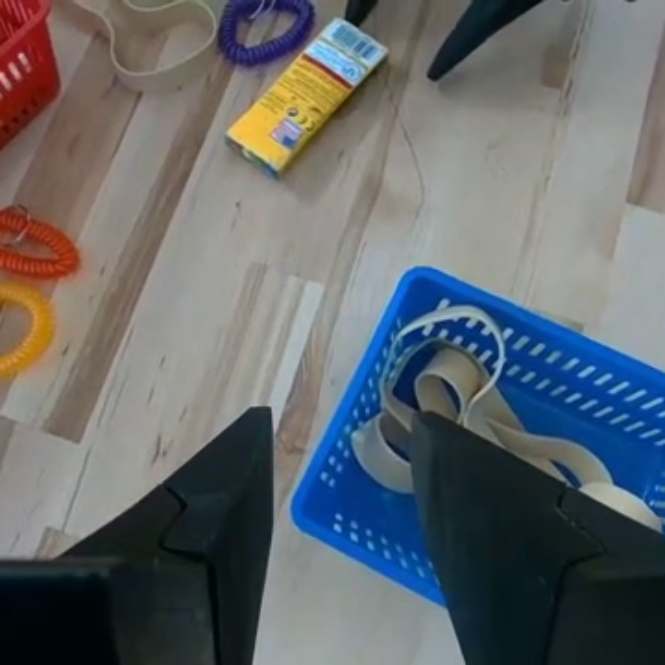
Operator: Does the yellow box at <289, 113> measure wider than 1cm across? True or false?
Robot: True.
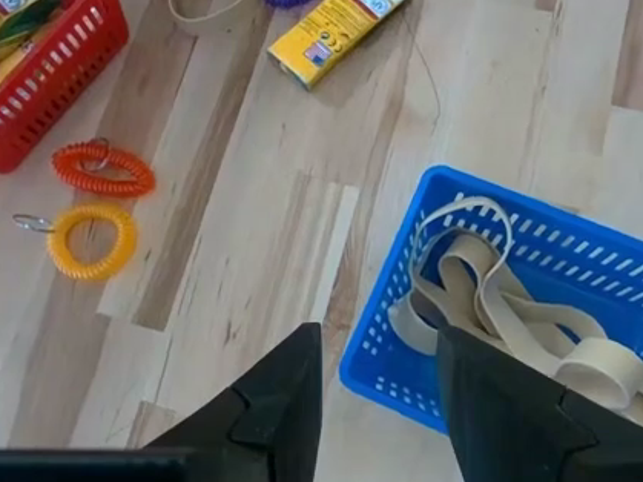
Operator: Does the yellow coil at <103, 212> measure wider than 3cm across? True or false?
Robot: True.
